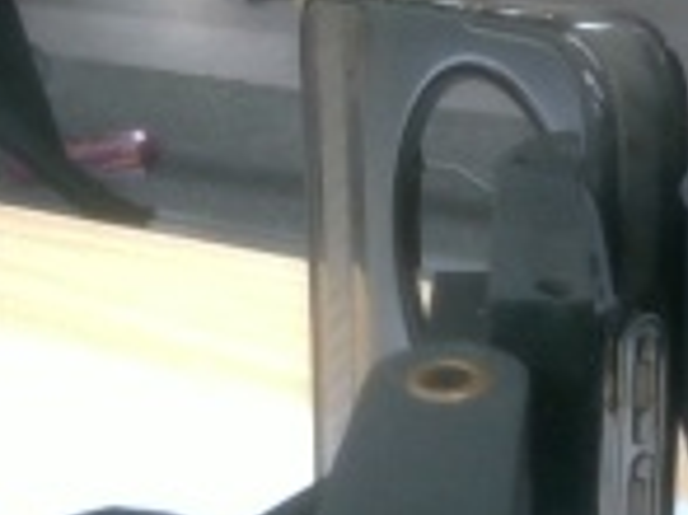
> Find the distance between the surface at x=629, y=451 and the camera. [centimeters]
9.8 centimeters
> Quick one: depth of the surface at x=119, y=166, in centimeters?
174.0 centimeters
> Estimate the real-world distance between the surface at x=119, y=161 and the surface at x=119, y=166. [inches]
0.3 inches
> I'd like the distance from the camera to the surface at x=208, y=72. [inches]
78.3 inches
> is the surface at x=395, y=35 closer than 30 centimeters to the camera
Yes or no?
yes
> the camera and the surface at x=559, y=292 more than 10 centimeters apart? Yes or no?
no
